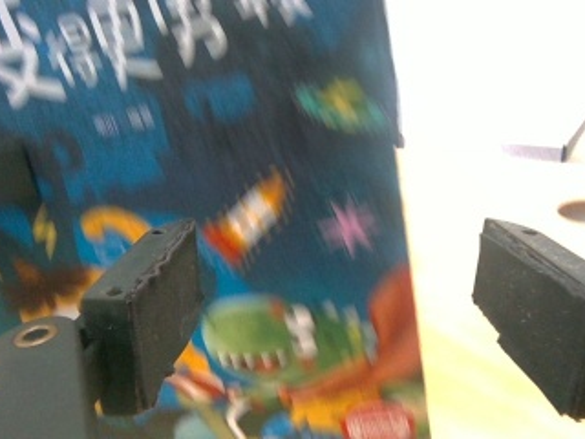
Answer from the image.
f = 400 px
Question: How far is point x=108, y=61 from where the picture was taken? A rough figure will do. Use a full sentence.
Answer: In this image, the depth of point x=108, y=61 is roughly 137 millimeters.

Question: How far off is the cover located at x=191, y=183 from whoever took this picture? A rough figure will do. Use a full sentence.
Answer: The z-distance from the camera to the cover located at x=191, y=183 is 151 millimeters.

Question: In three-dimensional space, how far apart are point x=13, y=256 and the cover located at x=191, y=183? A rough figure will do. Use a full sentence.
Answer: The direct distance between point x=13, y=256 and the cover located at x=191, y=183 works out to 97 millimeters.

